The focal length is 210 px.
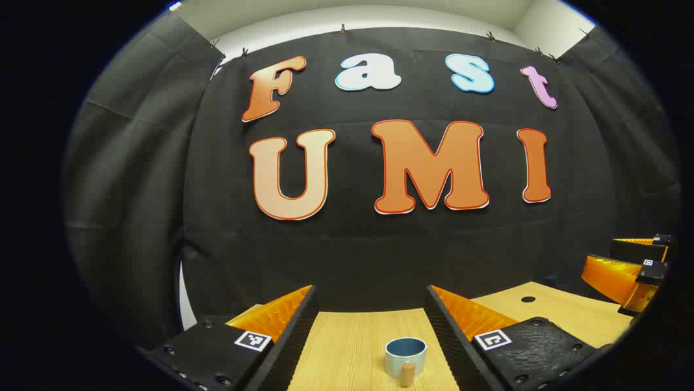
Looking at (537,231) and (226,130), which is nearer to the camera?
(537,231)

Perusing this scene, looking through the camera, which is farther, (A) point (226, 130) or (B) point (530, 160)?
(A) point (226, 130)

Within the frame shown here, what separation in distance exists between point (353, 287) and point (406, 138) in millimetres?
602

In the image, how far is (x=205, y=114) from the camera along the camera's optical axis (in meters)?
0.80

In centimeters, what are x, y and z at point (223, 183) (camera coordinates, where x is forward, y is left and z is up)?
(75.6, 51.8, 5.9)

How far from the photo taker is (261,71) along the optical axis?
2.564ft

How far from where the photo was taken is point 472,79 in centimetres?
60.9

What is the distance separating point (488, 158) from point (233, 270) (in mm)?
1098

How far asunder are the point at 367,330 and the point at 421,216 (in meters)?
0.48

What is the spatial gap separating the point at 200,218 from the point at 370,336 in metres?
0.86

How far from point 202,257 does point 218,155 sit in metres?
0.52

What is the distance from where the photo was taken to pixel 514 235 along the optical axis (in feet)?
1.90

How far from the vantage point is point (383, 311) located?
659 mm

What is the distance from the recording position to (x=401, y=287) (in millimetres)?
639

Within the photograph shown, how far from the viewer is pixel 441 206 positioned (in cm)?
63.5

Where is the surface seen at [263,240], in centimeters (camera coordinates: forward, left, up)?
(69.2, 30.4, -18.0)

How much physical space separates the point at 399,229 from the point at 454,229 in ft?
0.61

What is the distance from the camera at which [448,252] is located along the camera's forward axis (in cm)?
62.3

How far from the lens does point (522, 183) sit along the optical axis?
578mm

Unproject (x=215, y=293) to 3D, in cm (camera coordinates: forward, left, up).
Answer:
(73.3, 64.0, -51.5)
